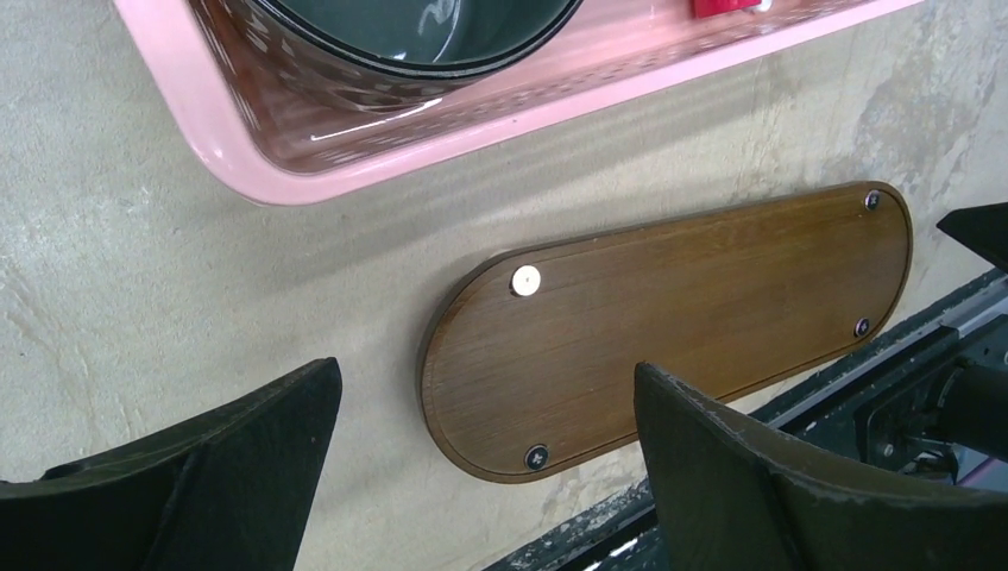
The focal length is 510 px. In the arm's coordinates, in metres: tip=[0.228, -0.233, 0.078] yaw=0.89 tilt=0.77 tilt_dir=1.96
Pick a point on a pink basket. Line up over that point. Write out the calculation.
Pink basket: at (250, 130)
Spot straight below the gripper: (438, 334)
Gap right in the image ≈ -0.056 m
Gap up in the image ≈ 0.064 m
Image right, in the arm's axes = (cos(yaw), sin(yaw)) = (cos(0.89), sin(0.89)) = (0.629, 0.777)
Image up, in the arm's axes = (-sin(yaw), cos(yaw)) = (-0.777, 0.629)
Move = gap right × image right + gap up × image up = -0.056 × (0.629, 0.777) + 0.064 × (-0.777, 0.629) = (-0.085, -0.003) m
New position = tip + move = (0.228, -0.233) + (-0.085, -0.003) = (0.143, -0.236) m
Length of the move = √((-0.085)² + (-0.003)²) = 0.085 m
Lined up already (within 0.02 m)? 0.085 ≥ 0.02, so no
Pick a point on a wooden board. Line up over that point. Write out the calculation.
Wooden board: at (729, 294)
Spot straight below the gripper: (438, 334)
Gap right in the image ≈ 0.147 m
Gap up in the image ≈ 0.003 m
Image right, in the arm's axes = (cos(yaw), sin(yaw)) = (cos(0.89), sin(0.89)) = (0.629, 0.777)
Image up, in the arm's axes = (-sin(yaw), cos(yaw)) = (-0.777, 0.629)
Move = gap right × image right + gap up × image up = 0.147 × (0.629, 0.777) + 0.003 × (-0.777, 0.629) = (0.090, 0.116) m
New position = tip + move = (0.228, -0.233) + (0.090, 0.116) = (0.318, -0.117) m
Length of the move = √(0.090² + 0.116²) = 0.147 m
Lined up already (within 0.02 m)? 0.147 ≥ 0.02, so no
